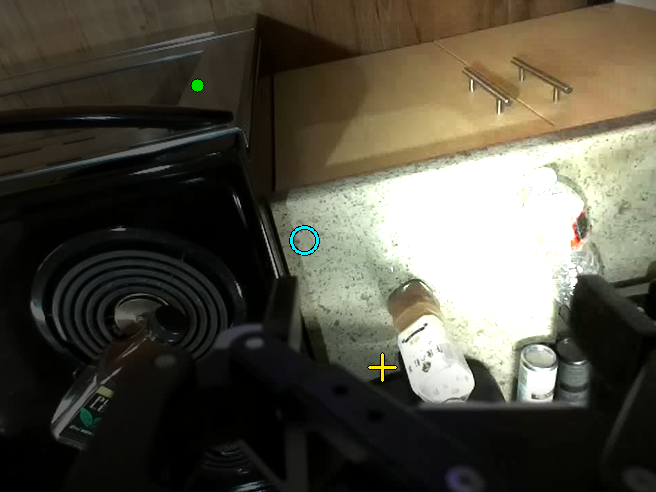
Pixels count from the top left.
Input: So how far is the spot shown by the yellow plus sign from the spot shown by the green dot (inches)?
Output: 19.3 inches.
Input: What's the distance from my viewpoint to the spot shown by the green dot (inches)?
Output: 28.4 inches.
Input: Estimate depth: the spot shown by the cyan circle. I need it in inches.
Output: 24.3 inches.
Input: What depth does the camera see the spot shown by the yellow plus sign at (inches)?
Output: 29.4 inches.
